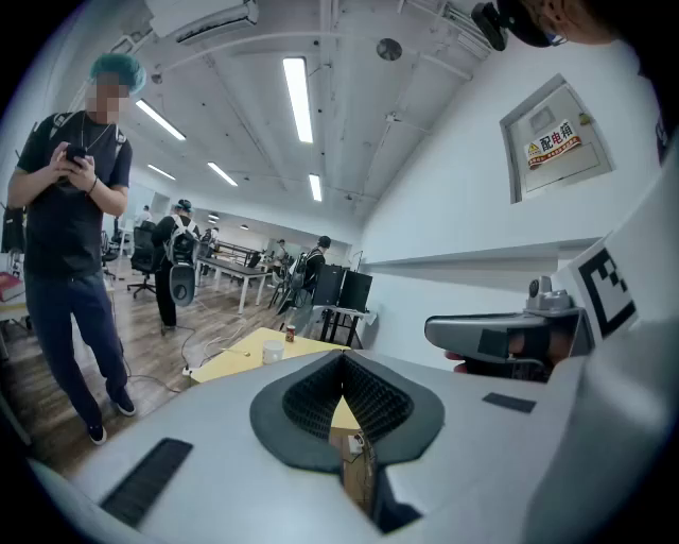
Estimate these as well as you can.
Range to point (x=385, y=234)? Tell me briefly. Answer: Relative to the camera, point (x=385, y=234) sits at a depth of 242.1 cm.
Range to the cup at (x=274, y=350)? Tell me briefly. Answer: Relative to the camera, the cup at (x=274, y=350) sits at a depth of 60.5 cm.
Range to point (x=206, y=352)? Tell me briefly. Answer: Relative to the camera, point (x=206, y=352) sits at a depth of 131.0 cm.
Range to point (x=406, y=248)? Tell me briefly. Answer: Relative to the camera, point (x=406, y=248) sits at a depth of 156.5 cm.
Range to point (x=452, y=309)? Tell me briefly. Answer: Relative to the camera, point (x=452, y=309) sits at a depth of 91.0 cm.
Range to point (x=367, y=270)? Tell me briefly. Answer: Relative to the camera, point (x=367, y=270) sits at a depth of 354.9 cm.
